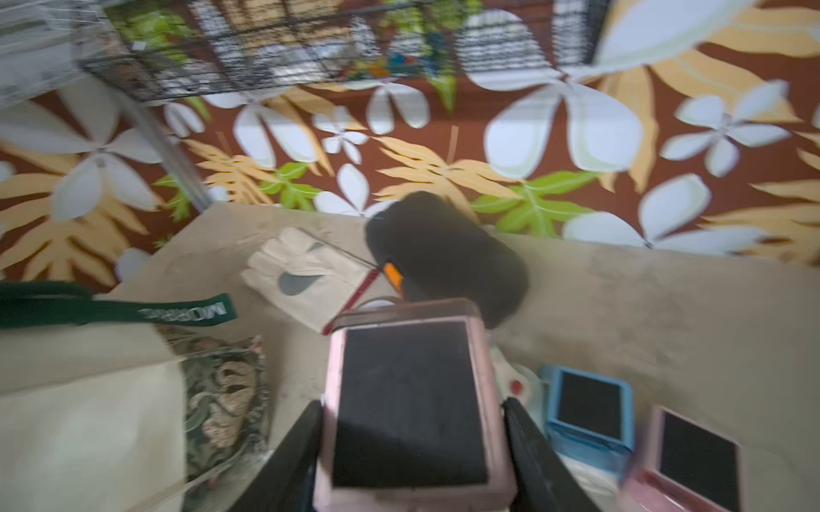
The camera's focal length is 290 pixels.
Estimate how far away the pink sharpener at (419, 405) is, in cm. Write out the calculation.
Actual size: about 5.4 cm
Edges: (322, 405), (501, 405)
Apparent size = 501 - 322 = 179 px
Distance from the camera = focal length * actual size / apparent size = 290 * 5.4 / 179 = 8.7 cm
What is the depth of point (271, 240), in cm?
56.7
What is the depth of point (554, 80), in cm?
33.8
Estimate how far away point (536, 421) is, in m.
0.241
